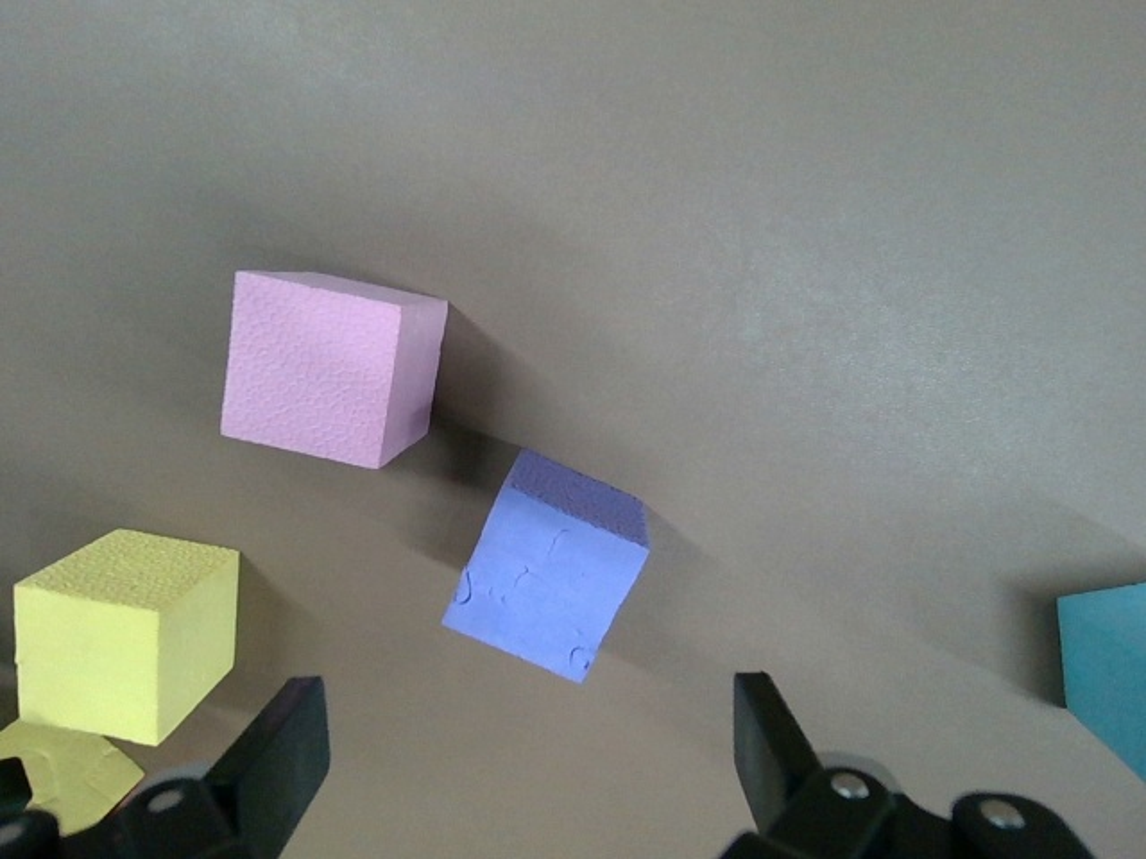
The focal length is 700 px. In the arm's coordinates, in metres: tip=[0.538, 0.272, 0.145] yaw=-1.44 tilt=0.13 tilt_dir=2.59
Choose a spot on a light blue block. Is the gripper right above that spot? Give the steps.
Light blue block: pixel (555, 564)
Spot straight below the gripper: (564, 542)
Error right in the picture ~ -0.003 m
Error up in the picture ~ -0.009 m
Picture right, in the arm's axes = (cos(yaw), sin(yaw)) = (cos(-1.44), sin(-1.44)) = (0.130, -0.991)
Picture up, in the arm's axes = (-sin(yaw), cos(yaw)) = (0.991, 0.130)
Move = error right * picture right + error up * picture up = -0.003 * (0.130, -0.991) + (-0.009) * (0.991, 0.130) = (-0.009, 0.002) m
Target = tip + move = (0.538, 0.272) + (-0.009, 0.002) = (0.529, 0.274) m
Length of the move = sqrt((-0.009)**2 + 0.002**2) = 0.009 m
Lined up (within 0.02 m)? 0.009 < 0.02, so yes
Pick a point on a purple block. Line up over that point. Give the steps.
Purple block: pixel (332, 365)
Spot straight below the gripper: (564, 542)
Error right in the picture ~ -0.079 m
Error up in the picture ~ 0.066 m
Picture right, in the arm's axes = (cos(yaw), sin(yaw)) = (cos(-1.44), sin(-1.44)) = (0.130, -0.991)
Picture up, in the arm's axes = (-sin(yaw), cos(yaw)) = (0.991, 0.130)
Move = error right * picture right + error up * picture up = -0.079 * (0.130, -0.991) + 0.066 * (0.991, 0.130) = (0.055, 0.087) m
Target = tip + move = (0.538, 0.272) + (0.055, 0.087) = (0.593, 0.359) m
Length of the move = sqrt(0.055**2 + 0.087**2) = 0.103 m
Lined up before the move (within 0.02 m)? 0.103 >= 0.02, so no
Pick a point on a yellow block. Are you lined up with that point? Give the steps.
Yellow block: pixel (126, 625)
Spot straight below the gripper: (564, 542)
Error right in the picture ~ -0.173 m
Error up in the picture ~ -0.038 m
Picture right, in the arm's axes = (cos(yaw), sin(yaw)) = (cos(-1.44), sin(-1.44)) = (0.130, -0.991)
Picture up, in the arm's axes = (-sin(yaw), cos(yaw)) = (0.991, 0.130)
Move = error right * picture right + error up * picture up = -0.173 * (0.130, -0.991) + (-0.038) * (0.991, 0.130) = (-0.060, 0.167) m
Target = tip + move = (0.538, 0.272) + (-0.060, 0.167) = (0.478, 0.439) m
Length of the move = sqrt((-0.060)**2 + 0.167**2) = 0.177 m
Lined up (within 0.02 m)? 0.177 >= 0.02, so no
